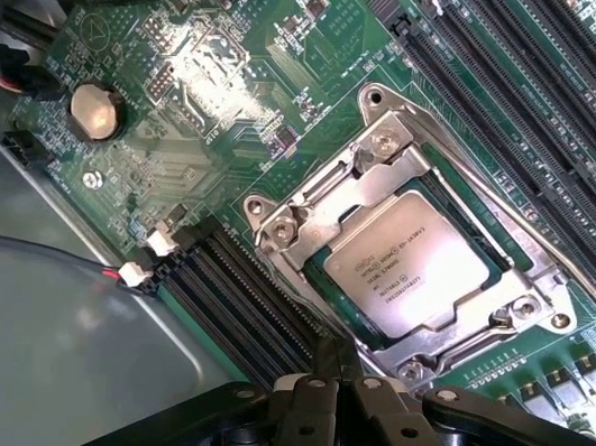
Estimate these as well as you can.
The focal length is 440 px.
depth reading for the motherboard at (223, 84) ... 154 mm
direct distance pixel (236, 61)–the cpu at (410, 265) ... 90 mm
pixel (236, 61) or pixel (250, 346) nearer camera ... Pixel (236, 61)
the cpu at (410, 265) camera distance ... 145 mm
